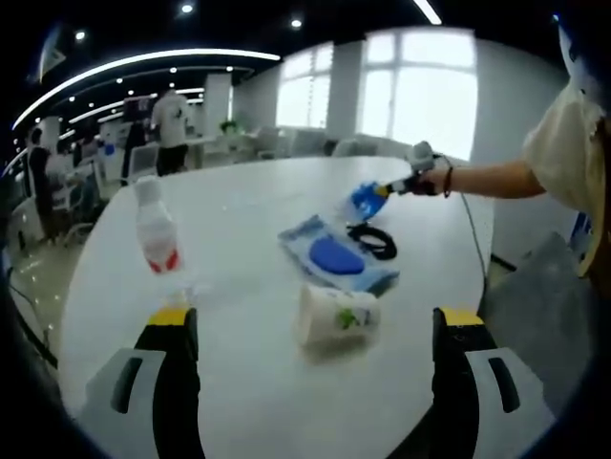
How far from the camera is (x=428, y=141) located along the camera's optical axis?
197.3 cm

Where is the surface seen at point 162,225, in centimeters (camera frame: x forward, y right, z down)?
(18.2, -16.9, 0.0)

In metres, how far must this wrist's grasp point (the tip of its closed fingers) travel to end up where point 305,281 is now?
0.182

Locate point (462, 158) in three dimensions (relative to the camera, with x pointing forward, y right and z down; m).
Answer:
(1.706, 1.641, -0.733)

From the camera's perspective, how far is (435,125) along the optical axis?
1.829m

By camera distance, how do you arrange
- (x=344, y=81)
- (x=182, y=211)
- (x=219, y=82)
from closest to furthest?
(x=182, y=211) → (x=344, y=81) → (x=219, y=82)

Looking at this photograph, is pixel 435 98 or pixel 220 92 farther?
pixel 220 92

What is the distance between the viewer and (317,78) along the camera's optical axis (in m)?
2.980

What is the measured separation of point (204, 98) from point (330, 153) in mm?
4347

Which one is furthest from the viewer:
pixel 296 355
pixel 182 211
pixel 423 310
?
pixel 182 211

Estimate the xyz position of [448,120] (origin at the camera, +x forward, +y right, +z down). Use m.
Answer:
(1.687, 1.515, -1.179)

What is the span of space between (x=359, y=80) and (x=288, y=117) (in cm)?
192.5

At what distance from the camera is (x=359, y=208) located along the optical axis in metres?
0.496

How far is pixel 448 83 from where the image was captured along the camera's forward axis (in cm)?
149.4

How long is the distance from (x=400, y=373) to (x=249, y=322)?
0.192 meters

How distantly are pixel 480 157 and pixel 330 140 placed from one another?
188.2 cm

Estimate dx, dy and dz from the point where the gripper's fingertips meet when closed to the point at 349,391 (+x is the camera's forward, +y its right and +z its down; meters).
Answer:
(0.029, 0.040, 0.120)

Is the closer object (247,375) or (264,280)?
(247,375)

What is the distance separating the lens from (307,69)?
307.2 cm

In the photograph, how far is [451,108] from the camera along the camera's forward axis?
160.4 centimetres

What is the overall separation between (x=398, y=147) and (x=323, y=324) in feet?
8.579

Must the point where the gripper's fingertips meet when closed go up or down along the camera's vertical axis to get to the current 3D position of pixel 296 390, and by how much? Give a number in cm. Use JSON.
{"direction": "down", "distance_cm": 11.5}

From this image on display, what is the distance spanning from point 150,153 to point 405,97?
3.095 meters

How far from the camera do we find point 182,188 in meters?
0.644

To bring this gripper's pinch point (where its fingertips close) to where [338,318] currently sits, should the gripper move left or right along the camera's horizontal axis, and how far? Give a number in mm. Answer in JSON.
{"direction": "right", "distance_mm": 27}

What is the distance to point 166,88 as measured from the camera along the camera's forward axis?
3.565m

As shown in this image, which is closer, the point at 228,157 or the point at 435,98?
the point at 435,98
